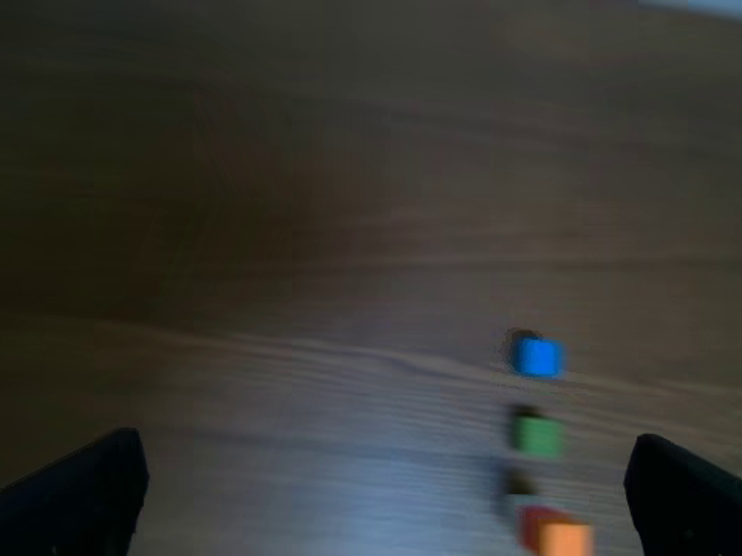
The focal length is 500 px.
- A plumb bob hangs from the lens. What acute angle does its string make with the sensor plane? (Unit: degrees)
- 76 deg
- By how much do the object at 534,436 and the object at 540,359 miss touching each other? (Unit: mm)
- 32mm
